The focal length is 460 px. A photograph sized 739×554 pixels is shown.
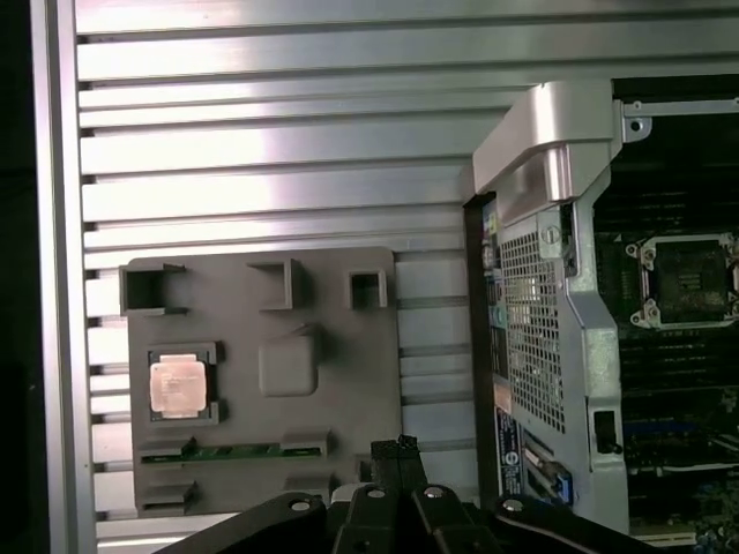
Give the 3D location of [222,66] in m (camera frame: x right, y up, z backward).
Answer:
(-0.123, 0.182, -0.385)

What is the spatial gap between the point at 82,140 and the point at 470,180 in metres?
0.322

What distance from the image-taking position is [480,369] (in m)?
0.364

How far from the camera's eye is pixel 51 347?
0.374 meters

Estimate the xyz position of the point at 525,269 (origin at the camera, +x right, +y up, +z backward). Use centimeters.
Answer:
(9.8, 0.7, -28.2)

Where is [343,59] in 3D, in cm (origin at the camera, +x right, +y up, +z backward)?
(-2.0, 18.9, -38.7)

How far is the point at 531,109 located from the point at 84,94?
1.194 ft

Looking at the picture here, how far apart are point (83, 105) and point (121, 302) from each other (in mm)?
181

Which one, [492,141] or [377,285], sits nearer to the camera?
[492,141]

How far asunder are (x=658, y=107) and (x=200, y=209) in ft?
1.064

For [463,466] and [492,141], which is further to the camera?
[463,466]

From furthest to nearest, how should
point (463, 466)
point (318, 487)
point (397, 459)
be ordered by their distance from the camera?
point (463, 466) → point (318, 487) → point (397, 459)

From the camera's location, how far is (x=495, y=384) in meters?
0.358

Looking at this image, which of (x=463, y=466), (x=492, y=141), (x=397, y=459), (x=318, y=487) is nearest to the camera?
(x=397, y=459)

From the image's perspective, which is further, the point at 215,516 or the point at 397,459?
the point at 215,516

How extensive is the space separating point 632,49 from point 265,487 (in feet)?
1.583

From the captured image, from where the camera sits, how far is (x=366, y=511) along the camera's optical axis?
0.329 feet

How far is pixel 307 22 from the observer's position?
387mm

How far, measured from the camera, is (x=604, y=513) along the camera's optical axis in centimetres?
21.1

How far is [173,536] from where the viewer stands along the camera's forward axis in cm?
37.2

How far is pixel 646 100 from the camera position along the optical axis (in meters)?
0.217

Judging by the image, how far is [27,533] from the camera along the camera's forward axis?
1.146 metres

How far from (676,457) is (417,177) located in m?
0.276
